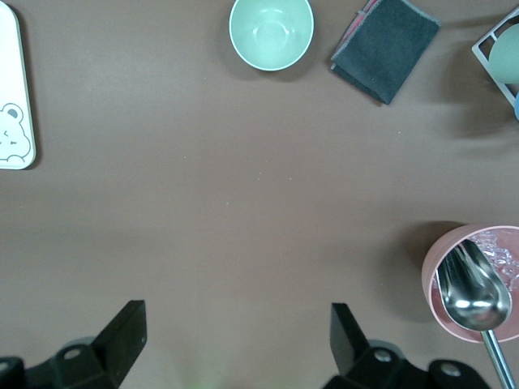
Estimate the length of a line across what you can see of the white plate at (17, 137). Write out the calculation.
Physical span ~ 23.6 cm
Edges: (17, 23), (17, 168)
Span in the image = 168 - 23 = 145 px
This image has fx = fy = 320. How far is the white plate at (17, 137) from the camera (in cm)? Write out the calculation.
Distance = focal length * physical span / span in the image = 320 * 23.6 / 145 = 52.1 cm
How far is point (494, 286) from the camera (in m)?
0.49
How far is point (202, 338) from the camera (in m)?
0.61
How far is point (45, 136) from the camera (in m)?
0.54
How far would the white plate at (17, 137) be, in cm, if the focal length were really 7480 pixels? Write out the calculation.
Distance = focal length * physical span / span in the image = 7480 * 23.6 / 145 = 1217.4 cm
